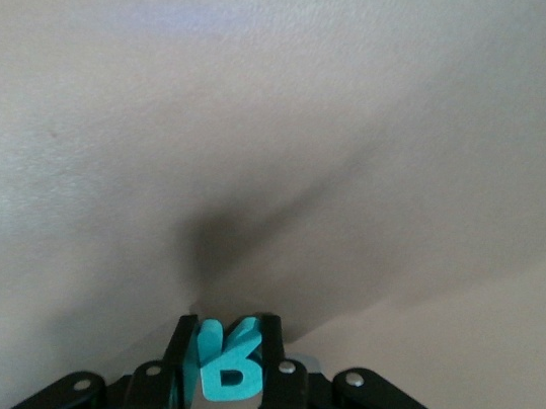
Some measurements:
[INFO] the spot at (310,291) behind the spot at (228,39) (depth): 33 millimeters
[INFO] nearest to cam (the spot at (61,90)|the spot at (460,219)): the spot at (61,90)
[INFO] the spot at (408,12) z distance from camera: 128 millimeters
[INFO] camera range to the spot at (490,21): 130 millimeters
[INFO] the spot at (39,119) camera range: 131 millimeters
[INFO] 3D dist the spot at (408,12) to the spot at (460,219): 78 millimeters
